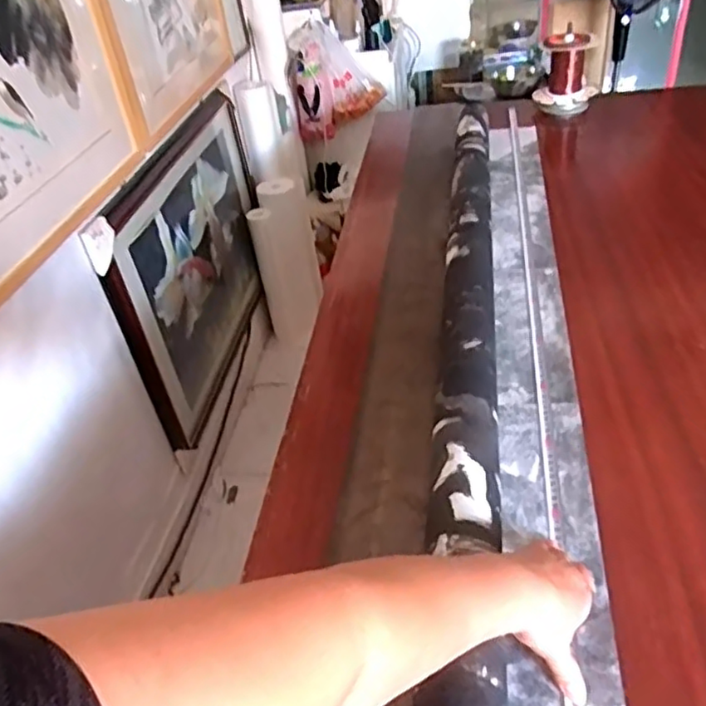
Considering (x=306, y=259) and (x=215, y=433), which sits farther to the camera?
(x=306, y=259)

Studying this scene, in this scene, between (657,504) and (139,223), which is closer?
(657,504)

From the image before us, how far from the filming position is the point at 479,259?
97.4 centimetres

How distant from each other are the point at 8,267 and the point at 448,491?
0.797m

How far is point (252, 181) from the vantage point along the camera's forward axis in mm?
2212

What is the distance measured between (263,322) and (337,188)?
67.2 cm

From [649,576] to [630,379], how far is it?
287 millimetres

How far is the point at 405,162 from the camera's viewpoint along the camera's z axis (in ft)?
4.986

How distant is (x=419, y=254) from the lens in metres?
1.125

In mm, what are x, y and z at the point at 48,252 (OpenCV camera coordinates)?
(-538, -177, 1109)

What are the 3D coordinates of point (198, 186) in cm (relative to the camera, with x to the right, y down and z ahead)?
(-44.3, -47.9, 180.4)

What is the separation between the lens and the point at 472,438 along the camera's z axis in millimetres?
671

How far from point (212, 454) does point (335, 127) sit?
1.348m

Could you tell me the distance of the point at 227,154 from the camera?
6.739ft

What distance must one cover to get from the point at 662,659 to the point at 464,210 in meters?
0.747

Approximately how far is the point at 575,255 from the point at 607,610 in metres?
0.652

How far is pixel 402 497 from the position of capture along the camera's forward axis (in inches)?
27.72

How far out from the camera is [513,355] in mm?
874

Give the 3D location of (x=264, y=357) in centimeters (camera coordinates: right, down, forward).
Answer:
(-34.2, 1.8, 242.4)

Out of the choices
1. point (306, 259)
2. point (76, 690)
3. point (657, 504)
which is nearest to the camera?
point (76, 690)

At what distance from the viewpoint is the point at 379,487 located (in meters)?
0.717

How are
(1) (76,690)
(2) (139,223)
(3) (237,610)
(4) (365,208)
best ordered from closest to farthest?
(1) (76,690), (3) (237,610), (4) (365,208), (2) (139,223)

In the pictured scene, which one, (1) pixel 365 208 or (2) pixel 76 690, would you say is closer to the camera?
(2) pixel 76 690
